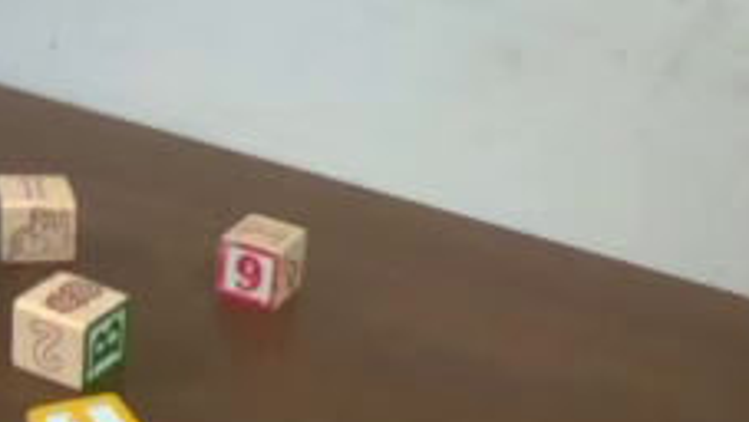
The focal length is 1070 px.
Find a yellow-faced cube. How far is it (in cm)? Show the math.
Position in the image: (41, 225)
Edges: (37, 176), (37, 262)
Span in pixels = 262 - 176 = 86 px
Actual span ≈ 3.8 cm
Depth = focal length · actual span / span in pixels = 1070 · 3.8 / 86 = 47.3 cm
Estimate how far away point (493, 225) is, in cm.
63.8
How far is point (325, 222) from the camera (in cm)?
58.8
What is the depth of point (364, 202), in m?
0.622
